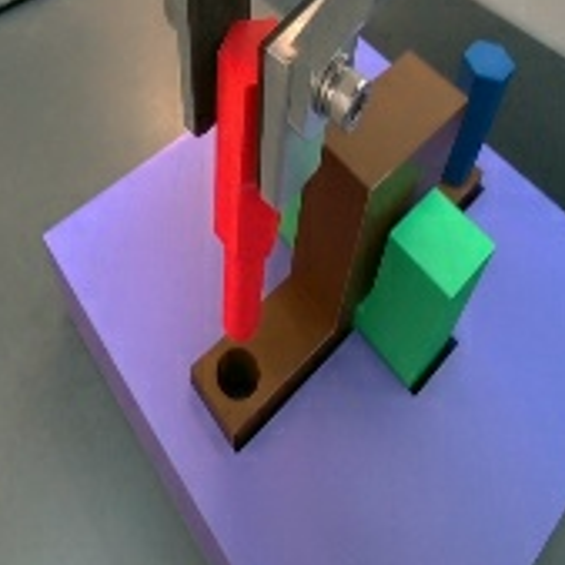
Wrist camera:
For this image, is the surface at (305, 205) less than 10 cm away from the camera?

Nope.

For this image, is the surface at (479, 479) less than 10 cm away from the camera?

Nope.

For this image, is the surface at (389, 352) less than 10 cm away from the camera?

Nope.

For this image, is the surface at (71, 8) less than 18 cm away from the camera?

Nope.

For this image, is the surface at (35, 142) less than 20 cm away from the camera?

Nope.

